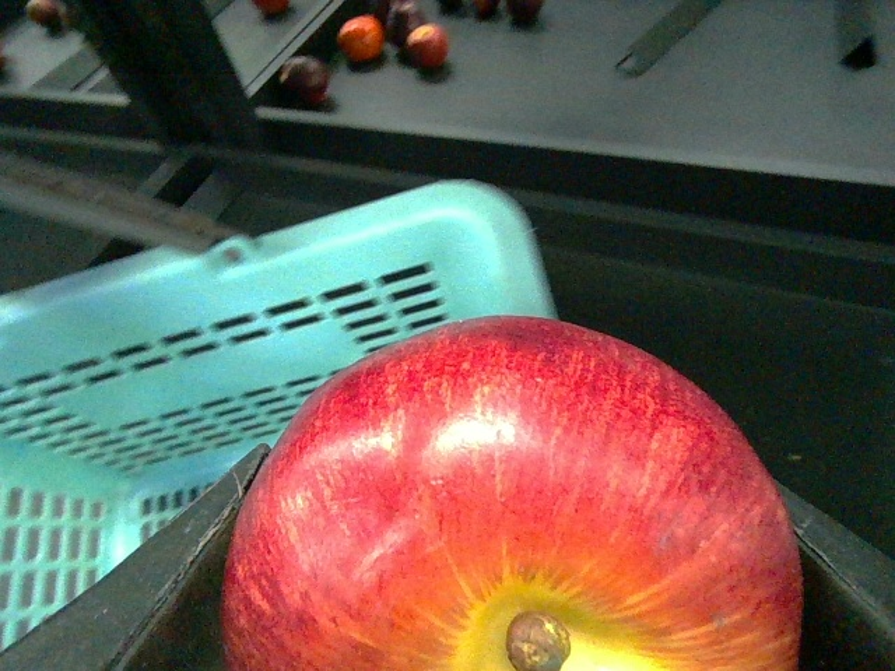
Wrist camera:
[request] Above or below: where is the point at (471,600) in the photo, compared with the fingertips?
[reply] Below
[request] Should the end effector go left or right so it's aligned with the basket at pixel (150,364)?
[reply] left
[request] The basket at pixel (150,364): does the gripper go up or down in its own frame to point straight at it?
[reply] down
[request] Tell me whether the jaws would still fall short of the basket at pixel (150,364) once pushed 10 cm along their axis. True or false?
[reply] True
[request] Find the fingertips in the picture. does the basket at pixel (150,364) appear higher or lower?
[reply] Higher
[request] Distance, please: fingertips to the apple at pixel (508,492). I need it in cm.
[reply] 4
